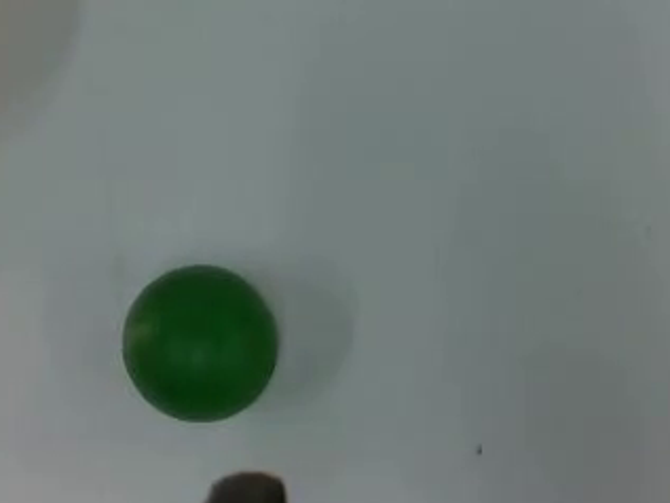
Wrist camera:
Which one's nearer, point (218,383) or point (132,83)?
point (218,383)
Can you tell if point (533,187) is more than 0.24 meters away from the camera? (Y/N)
Y
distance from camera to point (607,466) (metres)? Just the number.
0.366
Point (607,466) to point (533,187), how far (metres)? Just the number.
0.086
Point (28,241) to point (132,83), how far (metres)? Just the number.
0.061
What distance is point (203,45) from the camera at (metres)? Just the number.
0.415
